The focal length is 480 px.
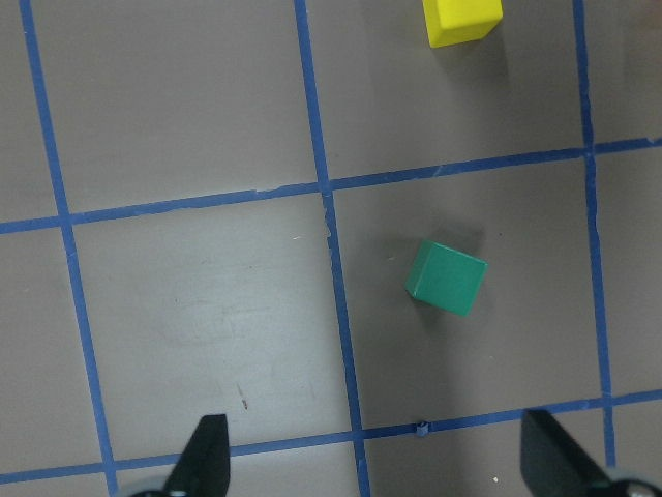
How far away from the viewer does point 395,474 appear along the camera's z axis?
46.4 centimetres

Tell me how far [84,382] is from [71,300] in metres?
0.079

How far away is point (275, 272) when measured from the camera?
1.453ft

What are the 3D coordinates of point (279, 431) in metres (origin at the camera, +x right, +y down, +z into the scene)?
(-0.053, 0.176, 0.459)

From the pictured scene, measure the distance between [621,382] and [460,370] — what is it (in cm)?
15.5

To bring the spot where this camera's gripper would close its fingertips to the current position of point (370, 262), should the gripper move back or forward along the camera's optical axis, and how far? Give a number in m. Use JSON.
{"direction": "forward", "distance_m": 0.282}

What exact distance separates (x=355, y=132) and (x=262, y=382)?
249mm

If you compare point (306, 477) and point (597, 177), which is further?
point (306, 477)

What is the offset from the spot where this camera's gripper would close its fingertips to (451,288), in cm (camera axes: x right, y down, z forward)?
(8.4, -2.5, 23.7)

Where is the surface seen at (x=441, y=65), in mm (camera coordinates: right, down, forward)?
(94, -161, 425)

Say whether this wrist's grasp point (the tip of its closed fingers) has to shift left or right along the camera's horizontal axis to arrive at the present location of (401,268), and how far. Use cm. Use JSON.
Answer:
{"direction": "right", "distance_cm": 5.0}

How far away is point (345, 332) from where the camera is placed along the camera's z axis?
0.449m

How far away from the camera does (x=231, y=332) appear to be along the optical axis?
44.8cm

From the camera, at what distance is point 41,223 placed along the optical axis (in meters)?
0.436

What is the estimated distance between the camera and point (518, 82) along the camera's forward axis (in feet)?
1.399

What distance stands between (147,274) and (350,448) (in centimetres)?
25.3

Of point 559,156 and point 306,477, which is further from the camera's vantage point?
point 306,477

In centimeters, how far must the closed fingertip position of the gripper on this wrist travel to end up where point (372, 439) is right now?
32.7

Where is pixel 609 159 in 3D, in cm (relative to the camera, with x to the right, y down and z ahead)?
(24.9, -8.0, 43.4)

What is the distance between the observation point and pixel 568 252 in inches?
17.42

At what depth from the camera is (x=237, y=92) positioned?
426 mm

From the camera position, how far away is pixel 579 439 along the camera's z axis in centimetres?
46.1

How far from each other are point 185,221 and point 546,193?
1.085 ft

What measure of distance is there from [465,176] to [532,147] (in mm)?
65
